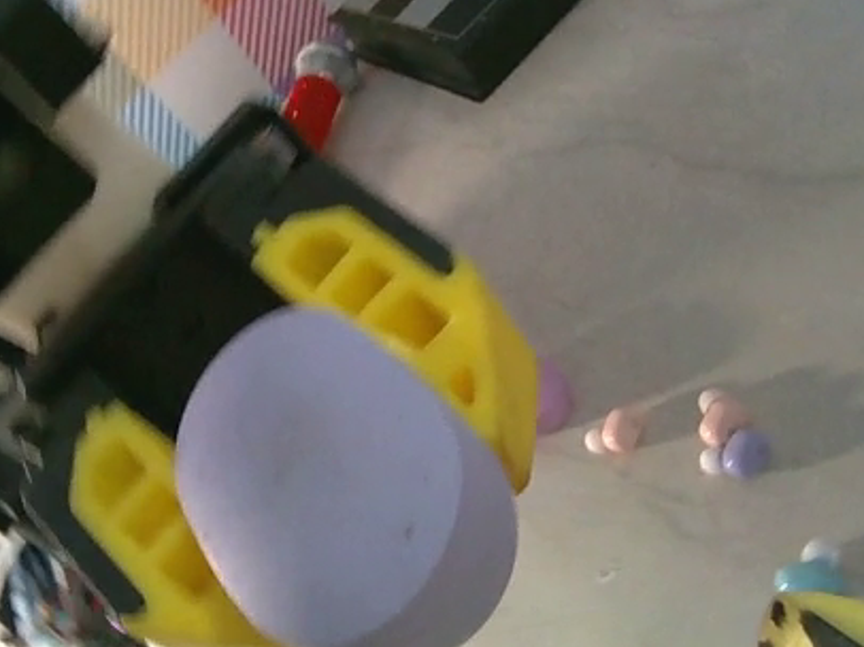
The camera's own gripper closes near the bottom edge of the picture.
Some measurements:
<question>What's the remaining forward stroke to the earbuds near 728,435 in inches? Digits only.</question>
<answer>9.2</answer>
<question>You're trying to reach the earbuds near 728,435. Move left or right?</question>
<answer>right</answer>
